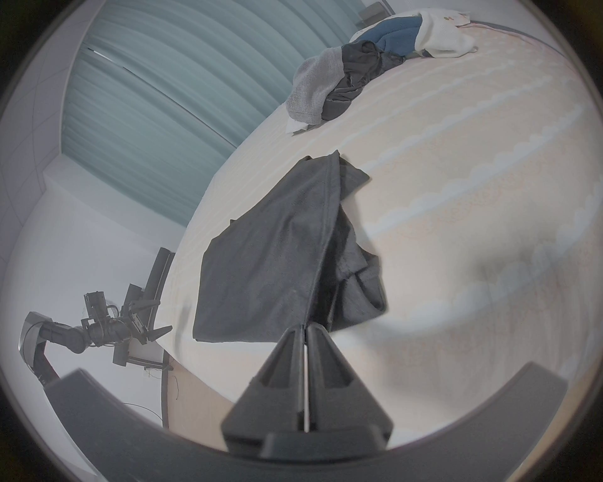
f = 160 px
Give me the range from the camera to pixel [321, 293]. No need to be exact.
11 centimeters

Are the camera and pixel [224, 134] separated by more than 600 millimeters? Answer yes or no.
yes

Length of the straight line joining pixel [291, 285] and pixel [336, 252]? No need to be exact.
5 centimeters

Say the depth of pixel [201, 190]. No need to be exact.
175 centimeters

